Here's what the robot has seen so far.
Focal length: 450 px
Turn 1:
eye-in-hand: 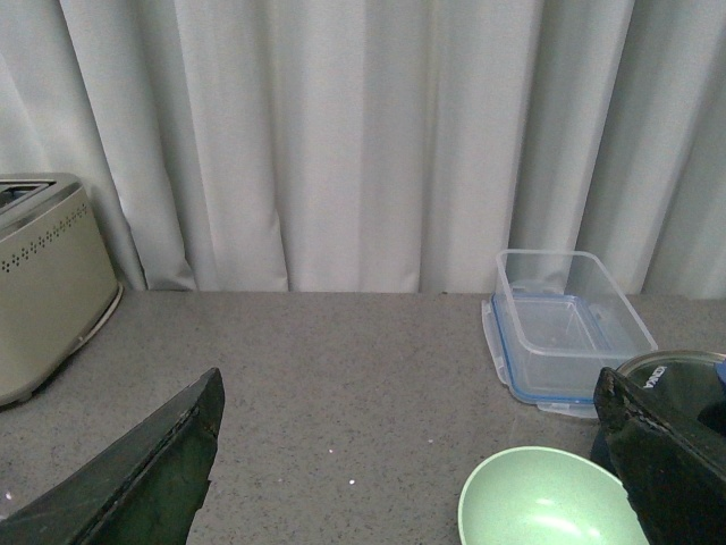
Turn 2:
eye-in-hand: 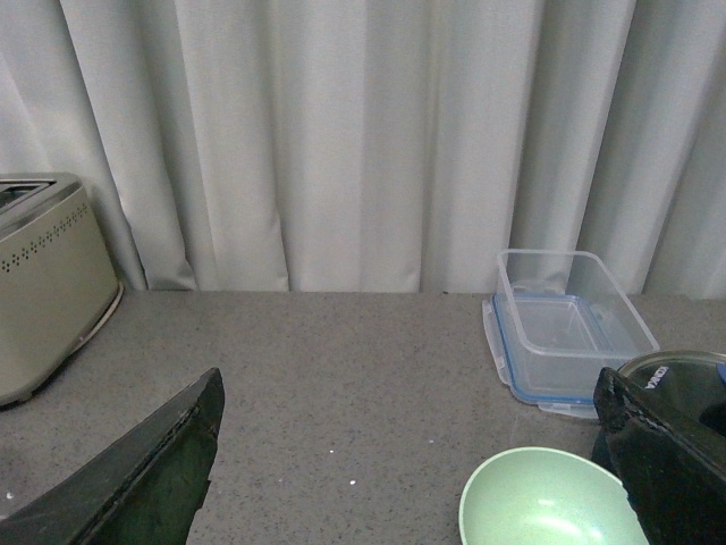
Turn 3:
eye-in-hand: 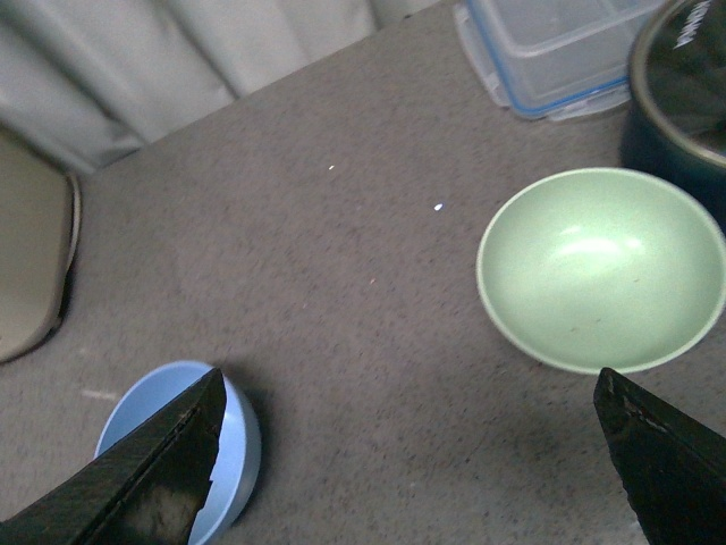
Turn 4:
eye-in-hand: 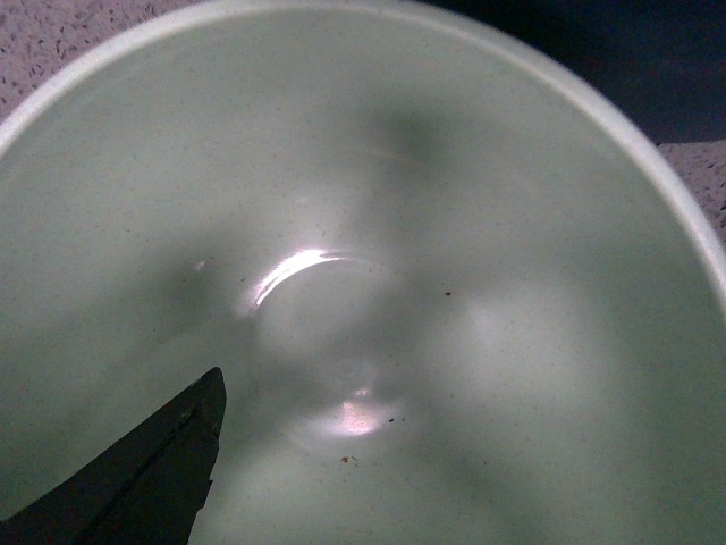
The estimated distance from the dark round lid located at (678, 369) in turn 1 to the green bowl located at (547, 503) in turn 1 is 0.157 m.
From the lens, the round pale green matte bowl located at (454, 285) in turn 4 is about 0.117 m away.
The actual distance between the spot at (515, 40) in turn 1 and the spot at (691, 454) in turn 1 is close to 0.504 m.
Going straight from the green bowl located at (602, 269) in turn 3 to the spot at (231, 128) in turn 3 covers 0.414 m.
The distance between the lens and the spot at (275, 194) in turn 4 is 0.111 m.
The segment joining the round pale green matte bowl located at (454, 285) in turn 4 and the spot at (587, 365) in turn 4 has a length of 0.036 m.
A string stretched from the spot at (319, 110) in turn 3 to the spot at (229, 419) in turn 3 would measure 0.320 m.
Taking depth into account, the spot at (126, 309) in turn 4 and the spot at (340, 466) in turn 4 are 0.069 m apart.
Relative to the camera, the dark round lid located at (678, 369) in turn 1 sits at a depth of 0.373 m.
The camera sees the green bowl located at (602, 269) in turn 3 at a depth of 0.304 m.
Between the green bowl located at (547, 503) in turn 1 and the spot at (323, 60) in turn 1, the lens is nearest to the green bowl located at (547, 503) in turn 1.
